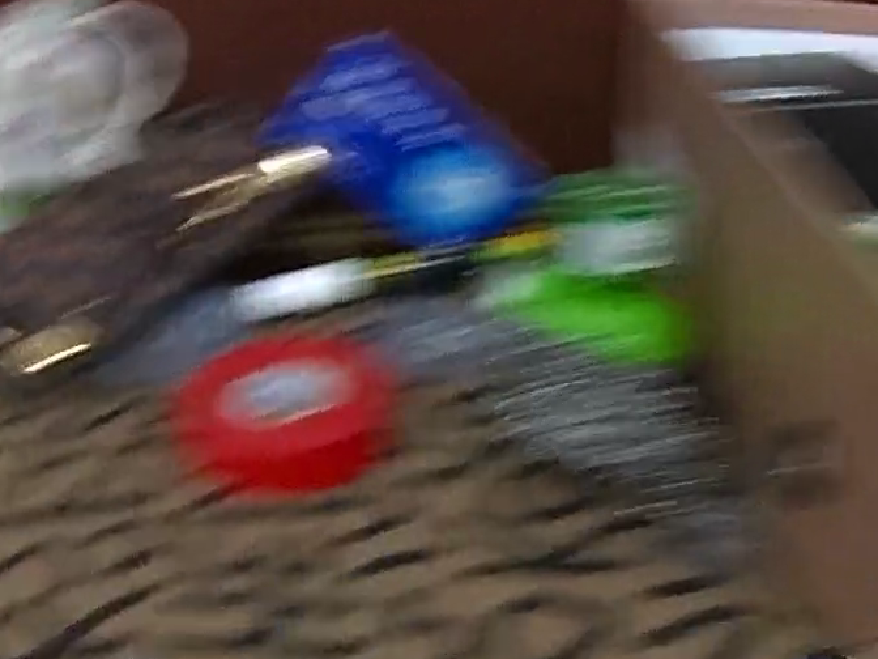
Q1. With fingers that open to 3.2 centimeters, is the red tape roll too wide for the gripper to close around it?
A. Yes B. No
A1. A

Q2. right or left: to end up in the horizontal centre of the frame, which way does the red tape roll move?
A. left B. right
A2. B

